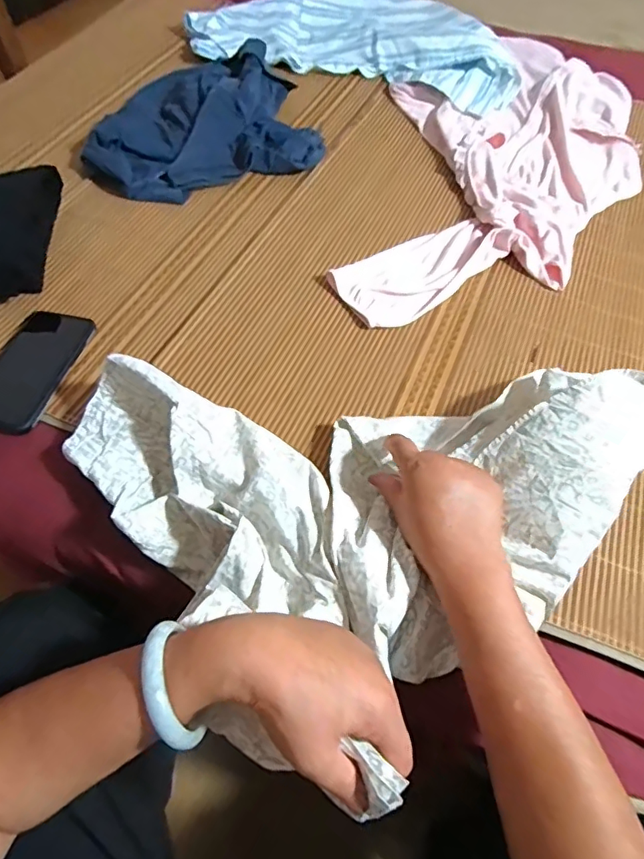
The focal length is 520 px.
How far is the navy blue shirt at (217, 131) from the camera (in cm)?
80.0
